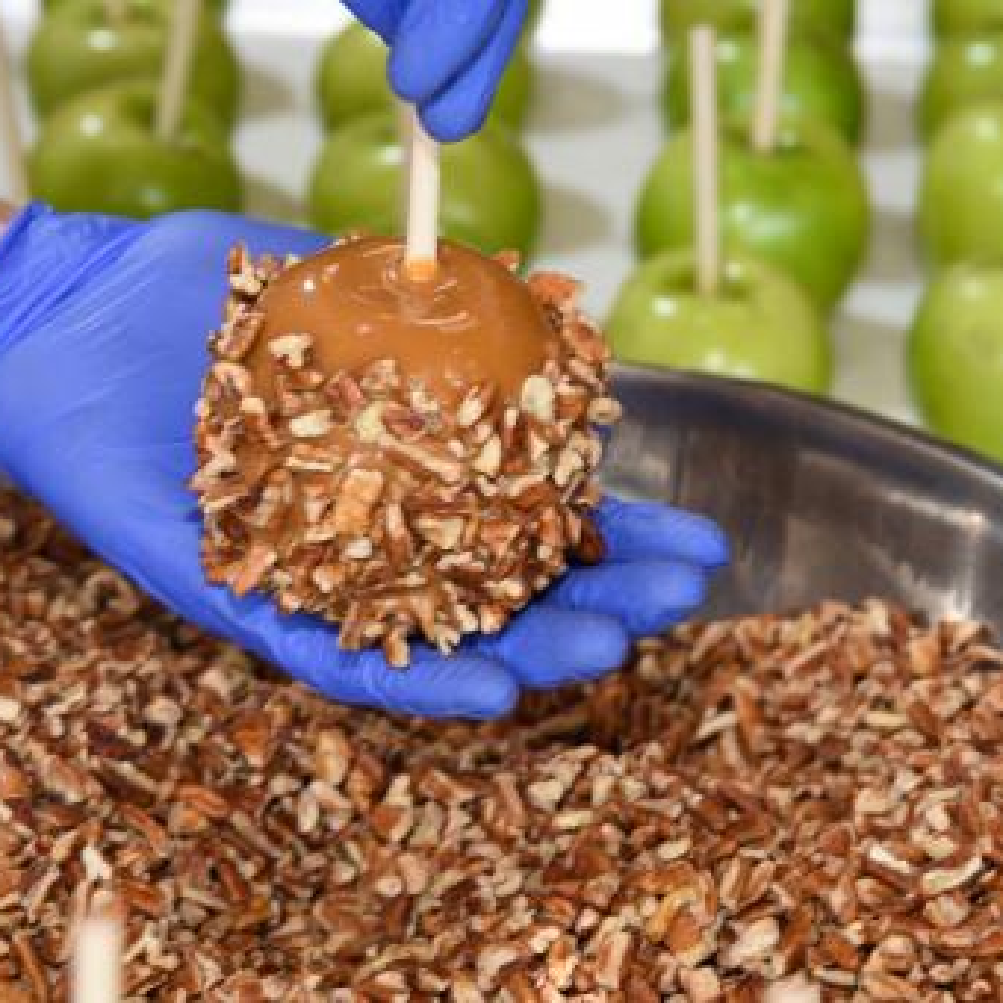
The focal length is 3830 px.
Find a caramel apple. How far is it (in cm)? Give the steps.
Pixel: (399, 441)
Edges: (199, 455), (618, 414)
Apparent size = sqrt((618 - 199)**2 + (455 - 414)**2) = 421 px
Real size ~ 10.0 cm
Distance = focal length * real size / apparent size = 3830 * 10.0 / 421 = 91.0 cm
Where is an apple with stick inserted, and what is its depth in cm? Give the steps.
Pixel: (718, 284)
Edges: (691, 30), (738, 376)
Apparent size = sqrt((738 - 691)**2 + (376 - 30)**2) = 349 px
Real size ~ 11.1 cm
Distance = focal length * real size / apparent size = 3830 * 11.1 / 349 = 121.8 cm
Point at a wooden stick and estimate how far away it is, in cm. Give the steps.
Pixel: (706, 160)
Edges: (700, 25), (709, 293)
Apparent size = sqrt((709 - 700)**2 + (293 - 25)**2) = 268 px
Real size ~ 8.1 cm
Distance = focal length * real size / apparent size = 3830 * 8.1 / 268 = 115.8 cm
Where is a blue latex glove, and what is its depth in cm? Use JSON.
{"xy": [125, 461], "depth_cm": 100.5}
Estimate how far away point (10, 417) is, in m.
1.024
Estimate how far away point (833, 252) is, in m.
1.333
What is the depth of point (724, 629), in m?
1.077
